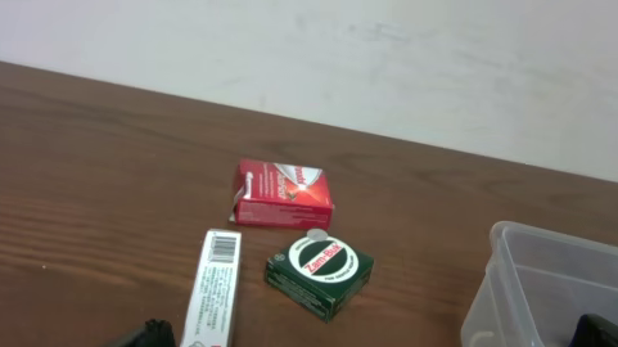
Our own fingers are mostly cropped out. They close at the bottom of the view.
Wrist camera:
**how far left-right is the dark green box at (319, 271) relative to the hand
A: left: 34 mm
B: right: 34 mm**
A

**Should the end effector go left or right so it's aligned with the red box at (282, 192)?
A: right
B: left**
B

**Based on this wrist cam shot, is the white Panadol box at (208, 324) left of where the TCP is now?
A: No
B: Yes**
B

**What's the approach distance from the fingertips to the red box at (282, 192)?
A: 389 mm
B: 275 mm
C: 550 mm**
B

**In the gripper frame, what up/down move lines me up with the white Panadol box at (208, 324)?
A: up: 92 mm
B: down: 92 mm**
B

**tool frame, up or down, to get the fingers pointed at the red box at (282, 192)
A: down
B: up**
A

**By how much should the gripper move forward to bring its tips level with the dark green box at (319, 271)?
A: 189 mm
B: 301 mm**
A

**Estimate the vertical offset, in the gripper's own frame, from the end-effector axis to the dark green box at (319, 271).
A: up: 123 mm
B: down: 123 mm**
B

